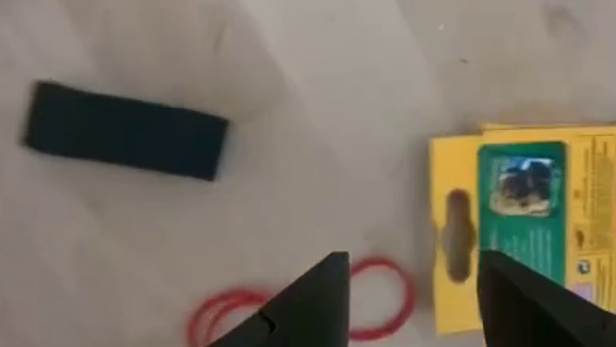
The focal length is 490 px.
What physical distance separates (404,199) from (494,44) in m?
0.063

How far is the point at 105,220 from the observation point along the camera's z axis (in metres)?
0.159

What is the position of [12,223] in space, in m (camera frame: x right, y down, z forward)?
(-0.089, 0.015, 0.157)

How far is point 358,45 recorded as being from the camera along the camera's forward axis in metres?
0.161

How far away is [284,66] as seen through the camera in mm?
159

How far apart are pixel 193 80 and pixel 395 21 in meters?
0.068

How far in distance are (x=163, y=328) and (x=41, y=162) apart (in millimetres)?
64

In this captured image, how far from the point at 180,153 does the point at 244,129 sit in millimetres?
23

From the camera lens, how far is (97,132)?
14.6 centimetres

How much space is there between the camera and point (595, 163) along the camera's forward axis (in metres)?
0.159

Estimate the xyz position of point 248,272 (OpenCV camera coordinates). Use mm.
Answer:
(-19, 33, 165)

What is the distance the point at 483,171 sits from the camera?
0.157 metres

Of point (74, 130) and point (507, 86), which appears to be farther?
point (507, 86)

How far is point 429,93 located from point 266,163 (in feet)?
0.198

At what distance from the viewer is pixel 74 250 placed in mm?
159

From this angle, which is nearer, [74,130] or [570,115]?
[74,130]

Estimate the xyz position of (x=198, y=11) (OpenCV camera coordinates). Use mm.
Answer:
(-33, -50, 156)

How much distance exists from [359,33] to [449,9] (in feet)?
0.107

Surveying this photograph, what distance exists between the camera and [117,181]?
0.159m

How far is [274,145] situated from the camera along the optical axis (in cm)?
16.2
